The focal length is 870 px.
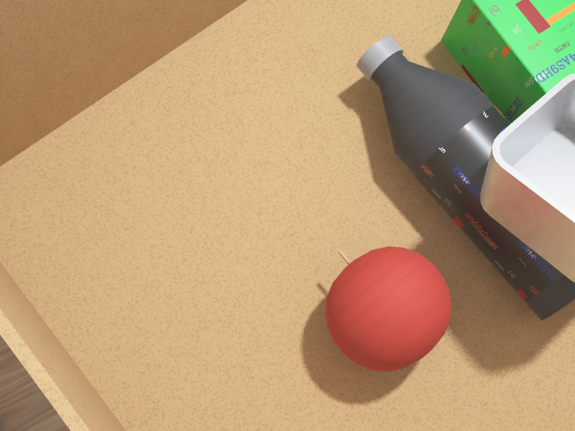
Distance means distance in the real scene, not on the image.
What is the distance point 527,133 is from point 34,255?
317 millimetres

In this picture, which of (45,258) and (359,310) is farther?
(45,258)

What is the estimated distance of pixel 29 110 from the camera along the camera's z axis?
21.27 inches

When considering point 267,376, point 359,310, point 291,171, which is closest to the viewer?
point 359,310

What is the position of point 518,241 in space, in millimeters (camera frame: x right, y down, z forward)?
(140, 15, 525)

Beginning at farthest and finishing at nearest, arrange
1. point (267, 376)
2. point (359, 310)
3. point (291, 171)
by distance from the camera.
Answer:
point (291, 171), point (267, 376), point (359, 310)

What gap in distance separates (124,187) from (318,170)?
0.131 meters

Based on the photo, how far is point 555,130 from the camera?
1.761 ft

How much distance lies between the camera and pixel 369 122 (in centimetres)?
60.5

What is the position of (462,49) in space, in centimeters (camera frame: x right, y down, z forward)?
(12.3, -11.7, 60.7)

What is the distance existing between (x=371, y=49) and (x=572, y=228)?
7.40 inches

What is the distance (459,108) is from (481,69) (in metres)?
0.076

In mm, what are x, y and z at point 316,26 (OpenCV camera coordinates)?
(21, -136, 623)

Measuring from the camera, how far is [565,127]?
53.7 centimetres

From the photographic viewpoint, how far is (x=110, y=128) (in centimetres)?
58.9

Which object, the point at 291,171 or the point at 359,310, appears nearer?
the point at 359,310

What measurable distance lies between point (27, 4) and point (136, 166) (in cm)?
15.8

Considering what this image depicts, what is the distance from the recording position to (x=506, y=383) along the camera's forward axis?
559mm

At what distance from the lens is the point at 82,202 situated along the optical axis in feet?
1.877

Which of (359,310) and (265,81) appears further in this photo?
(265,81)

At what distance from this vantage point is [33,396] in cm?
53.7

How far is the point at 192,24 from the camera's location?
59.6cm

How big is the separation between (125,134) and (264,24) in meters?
0.129
